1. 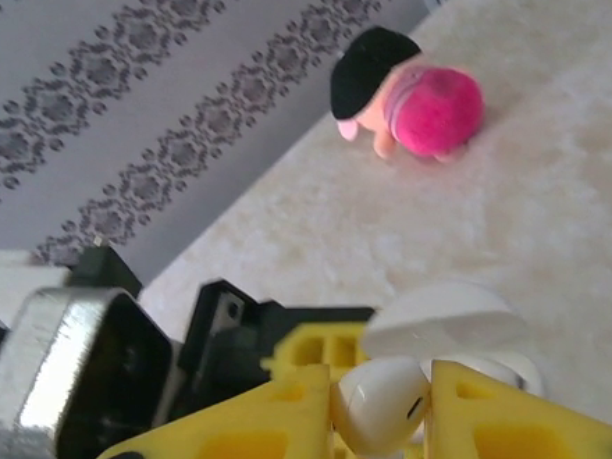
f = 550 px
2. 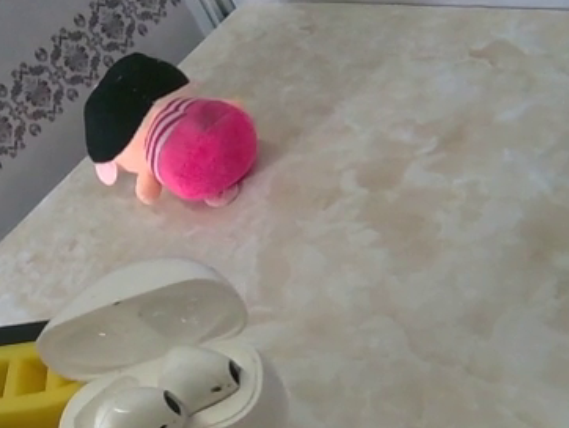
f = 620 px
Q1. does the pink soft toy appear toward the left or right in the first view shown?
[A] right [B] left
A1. A

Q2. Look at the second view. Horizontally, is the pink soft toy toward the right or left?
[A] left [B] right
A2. A

